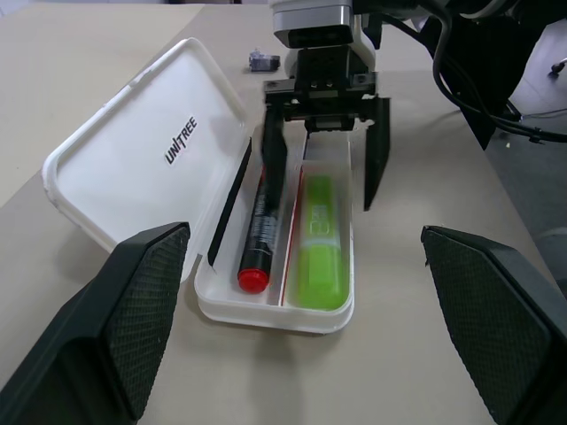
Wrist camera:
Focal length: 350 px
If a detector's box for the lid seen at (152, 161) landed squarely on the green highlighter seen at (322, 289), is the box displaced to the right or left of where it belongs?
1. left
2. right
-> 2. right
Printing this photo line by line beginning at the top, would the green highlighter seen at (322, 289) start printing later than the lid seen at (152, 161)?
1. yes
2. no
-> 1. yes
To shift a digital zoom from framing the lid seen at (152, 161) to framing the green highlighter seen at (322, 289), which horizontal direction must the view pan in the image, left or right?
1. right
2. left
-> 1. right
